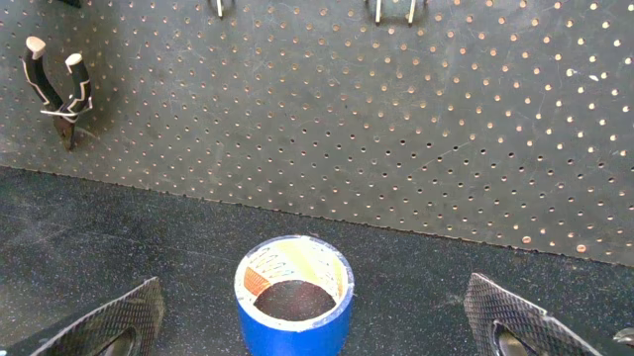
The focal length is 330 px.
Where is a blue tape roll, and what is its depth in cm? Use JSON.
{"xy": [275, 336], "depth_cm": 20.8}
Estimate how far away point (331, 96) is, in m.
0.327
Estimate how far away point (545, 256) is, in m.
0.336
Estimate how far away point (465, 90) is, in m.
0.296
